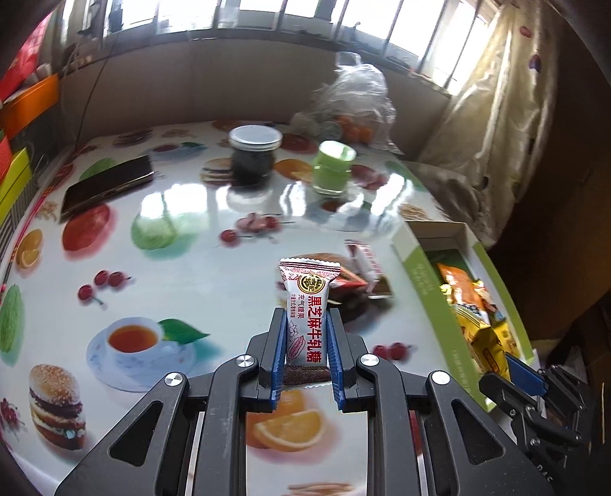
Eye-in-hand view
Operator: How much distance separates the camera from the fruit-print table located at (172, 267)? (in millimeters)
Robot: ~203 millimetres
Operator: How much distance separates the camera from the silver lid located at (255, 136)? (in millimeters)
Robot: ~281 millimetres
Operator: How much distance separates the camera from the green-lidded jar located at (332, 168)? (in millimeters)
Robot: ~292 millimetres
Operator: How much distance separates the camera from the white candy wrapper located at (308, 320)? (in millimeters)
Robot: ~112 millimetres
